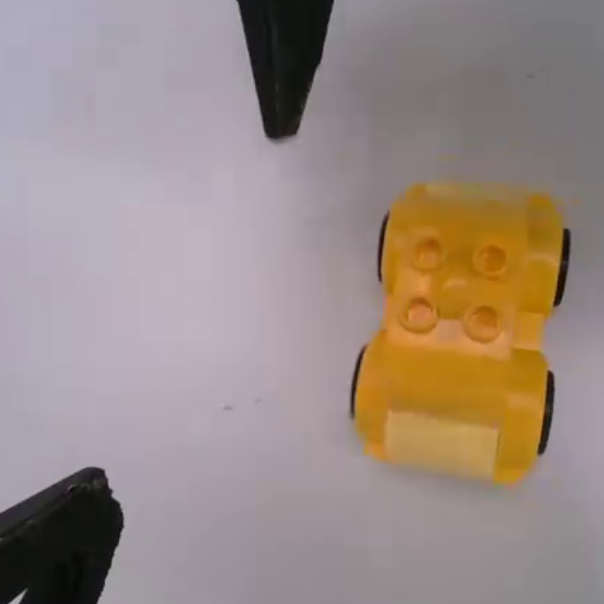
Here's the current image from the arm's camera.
[request] After a 30 mm push forward along its pointing axis, is the end effector still shy of the yellow toy car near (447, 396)?
[reply] Yes.
[request] Is the yellow toy car further left than the gripper is?
[reply] No.
